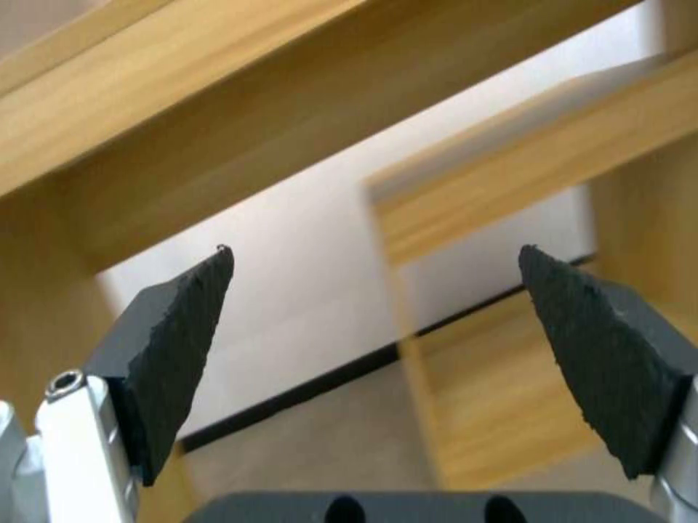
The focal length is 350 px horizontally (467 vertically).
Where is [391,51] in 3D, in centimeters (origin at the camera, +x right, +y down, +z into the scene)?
(8.5, -32.0, 71.0)

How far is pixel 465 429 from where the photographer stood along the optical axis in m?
0.694

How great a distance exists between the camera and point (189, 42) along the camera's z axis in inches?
14.82

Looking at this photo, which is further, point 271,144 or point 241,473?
point 241,473

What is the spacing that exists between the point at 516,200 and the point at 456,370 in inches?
15.12

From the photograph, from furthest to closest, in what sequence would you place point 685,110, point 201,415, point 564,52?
point 201,415 > point 564,52 > point 685,110

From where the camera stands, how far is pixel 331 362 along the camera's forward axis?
1.169 meters

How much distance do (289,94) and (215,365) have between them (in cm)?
75.5

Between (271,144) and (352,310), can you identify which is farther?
(352,310)

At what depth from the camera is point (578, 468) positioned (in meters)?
0.639

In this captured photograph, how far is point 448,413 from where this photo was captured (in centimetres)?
74.8

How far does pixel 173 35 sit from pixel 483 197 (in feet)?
1.526

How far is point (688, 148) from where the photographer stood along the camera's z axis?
600 millimetres

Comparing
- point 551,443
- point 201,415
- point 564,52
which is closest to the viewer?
point 551,443

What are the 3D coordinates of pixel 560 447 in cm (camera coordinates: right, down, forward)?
(40.1, 26.4, 66.4)

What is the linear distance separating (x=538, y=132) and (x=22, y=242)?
0.934 meters

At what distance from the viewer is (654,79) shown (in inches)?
21.10

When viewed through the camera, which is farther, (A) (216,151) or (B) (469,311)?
(B) (469,311)

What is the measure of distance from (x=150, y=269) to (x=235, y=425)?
1.565ft

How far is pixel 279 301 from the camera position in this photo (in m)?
1.129

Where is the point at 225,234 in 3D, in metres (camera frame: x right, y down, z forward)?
(-0.381, -0.066, 1.086)

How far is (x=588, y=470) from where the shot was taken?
63.0 centimetres

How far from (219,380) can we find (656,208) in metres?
1.218
